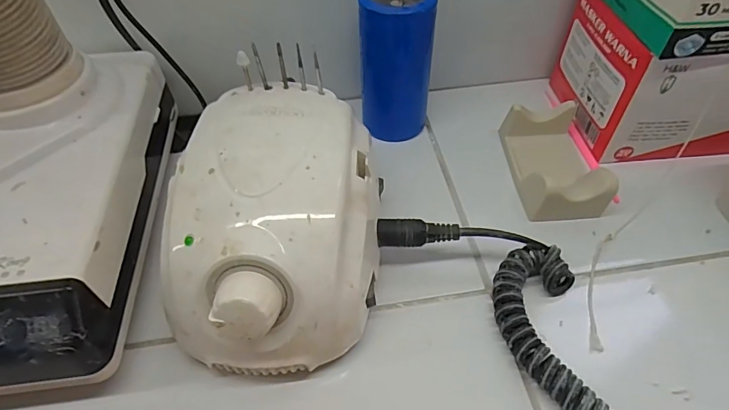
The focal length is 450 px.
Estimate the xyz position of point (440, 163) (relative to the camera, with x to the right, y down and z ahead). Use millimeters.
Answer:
(56, -31, 328)

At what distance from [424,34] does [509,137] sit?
0.097 meters

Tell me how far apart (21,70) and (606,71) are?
1.131ft

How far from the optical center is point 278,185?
0.210 metres

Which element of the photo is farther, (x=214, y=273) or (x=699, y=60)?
(x=699, y=60)

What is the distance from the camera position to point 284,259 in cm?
19.7

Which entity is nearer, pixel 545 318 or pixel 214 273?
pixel 214 273

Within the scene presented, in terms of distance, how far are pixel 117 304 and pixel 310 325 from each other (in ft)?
0.324

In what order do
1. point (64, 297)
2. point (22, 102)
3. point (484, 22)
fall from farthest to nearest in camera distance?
1. point (484, 22)
2. point (22, 102)
3. point (64, 297)

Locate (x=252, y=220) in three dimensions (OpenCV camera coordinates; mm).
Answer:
(-50, 7, 202)

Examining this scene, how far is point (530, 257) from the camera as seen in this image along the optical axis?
25.9 centimetres

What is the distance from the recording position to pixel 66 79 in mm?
251

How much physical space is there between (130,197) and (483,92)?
32.9 cm

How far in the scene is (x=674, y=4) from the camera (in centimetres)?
23.5

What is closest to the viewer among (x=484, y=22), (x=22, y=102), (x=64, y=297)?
(x=64, y=297)

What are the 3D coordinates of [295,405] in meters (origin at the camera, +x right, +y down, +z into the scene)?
(-0.035, 0.102, 0.227)

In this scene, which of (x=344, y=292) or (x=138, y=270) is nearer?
(x=344, y=292)

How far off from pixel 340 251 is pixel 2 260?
0.490 feet

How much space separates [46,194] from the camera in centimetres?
22.6

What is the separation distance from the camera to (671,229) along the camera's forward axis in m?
0.282

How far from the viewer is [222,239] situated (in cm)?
19.8

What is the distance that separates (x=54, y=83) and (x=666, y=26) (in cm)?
33.5

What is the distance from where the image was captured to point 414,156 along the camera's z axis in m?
0.332
